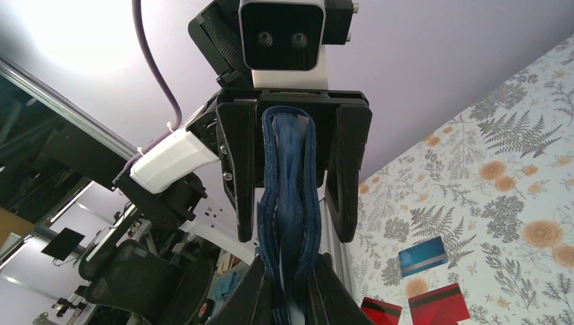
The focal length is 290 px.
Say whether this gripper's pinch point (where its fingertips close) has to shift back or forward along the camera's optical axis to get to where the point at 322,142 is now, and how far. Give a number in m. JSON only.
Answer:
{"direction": "forward", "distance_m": 0.096}

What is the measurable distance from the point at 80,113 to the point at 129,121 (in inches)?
4.99

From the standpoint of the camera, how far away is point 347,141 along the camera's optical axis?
0.158m

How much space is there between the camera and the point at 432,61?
648 mm

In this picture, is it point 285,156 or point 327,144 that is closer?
point 285,156

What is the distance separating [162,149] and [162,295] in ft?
7.513

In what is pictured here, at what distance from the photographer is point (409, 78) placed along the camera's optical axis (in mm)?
672

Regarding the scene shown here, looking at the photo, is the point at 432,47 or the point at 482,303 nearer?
the point at 482,303

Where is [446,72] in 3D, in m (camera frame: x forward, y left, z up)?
(0.659, -0.362, 0.211)

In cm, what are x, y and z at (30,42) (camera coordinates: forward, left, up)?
(67.5, 60.5, 28.7)

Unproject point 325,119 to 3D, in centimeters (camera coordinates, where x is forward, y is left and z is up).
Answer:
(18.1, -2.3, 2.8)

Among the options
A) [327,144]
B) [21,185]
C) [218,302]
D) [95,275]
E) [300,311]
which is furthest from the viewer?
[21,185]

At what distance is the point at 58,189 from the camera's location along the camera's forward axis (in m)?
4.132

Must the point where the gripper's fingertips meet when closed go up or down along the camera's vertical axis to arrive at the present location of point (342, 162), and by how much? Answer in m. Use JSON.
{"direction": "up", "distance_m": 0.035}

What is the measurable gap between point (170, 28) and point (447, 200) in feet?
2.223

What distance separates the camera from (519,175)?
0.470m

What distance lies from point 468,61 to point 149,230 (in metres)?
3.620

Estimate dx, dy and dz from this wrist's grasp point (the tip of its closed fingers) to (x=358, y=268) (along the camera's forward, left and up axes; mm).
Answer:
(513, -145, -183)

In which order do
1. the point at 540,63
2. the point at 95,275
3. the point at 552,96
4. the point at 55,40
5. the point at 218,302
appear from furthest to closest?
1. the point at 95,275
2. the point at 218,302
3. the point at 55,40
4. the point at 540,63
5. the point at 552,96

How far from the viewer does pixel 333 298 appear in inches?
2.45

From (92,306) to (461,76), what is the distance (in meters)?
3.664

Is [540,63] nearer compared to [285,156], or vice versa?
[285,156]

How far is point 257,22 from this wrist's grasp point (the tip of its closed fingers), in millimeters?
124

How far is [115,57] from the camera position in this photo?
68.0 cm

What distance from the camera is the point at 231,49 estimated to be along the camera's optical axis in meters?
0.239

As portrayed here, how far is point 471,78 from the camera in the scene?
664 millimetres

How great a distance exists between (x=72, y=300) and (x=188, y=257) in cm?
175.1
